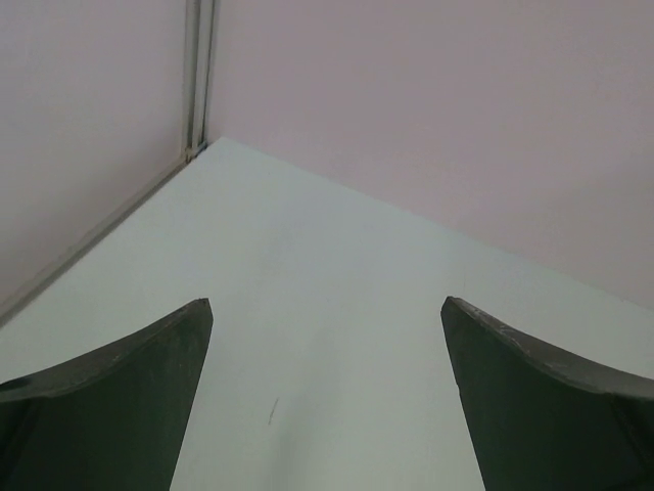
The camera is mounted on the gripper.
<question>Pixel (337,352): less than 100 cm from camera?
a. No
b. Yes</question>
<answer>b</answer>
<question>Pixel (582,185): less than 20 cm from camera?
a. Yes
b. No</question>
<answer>b</answer>
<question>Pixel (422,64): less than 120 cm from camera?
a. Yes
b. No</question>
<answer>a</answer>
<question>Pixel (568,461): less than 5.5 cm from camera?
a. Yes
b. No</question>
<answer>b</answer>
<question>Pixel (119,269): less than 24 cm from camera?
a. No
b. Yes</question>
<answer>a</answer>
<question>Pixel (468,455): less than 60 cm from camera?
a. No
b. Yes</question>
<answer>b</answer>
